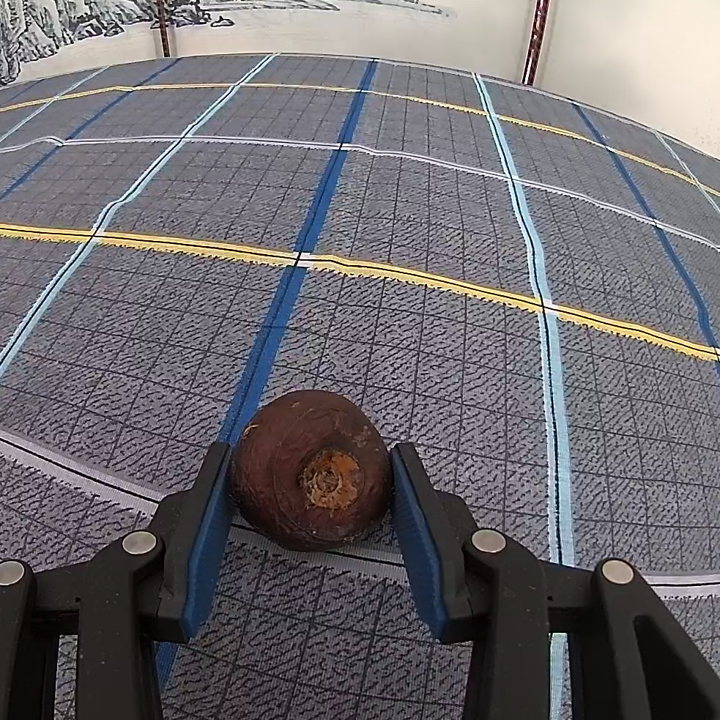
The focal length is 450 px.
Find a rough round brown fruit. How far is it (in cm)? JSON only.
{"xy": [309, 467], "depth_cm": 10.1}
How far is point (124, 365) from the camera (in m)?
0.15
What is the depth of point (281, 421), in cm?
10.6
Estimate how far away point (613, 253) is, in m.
0.19
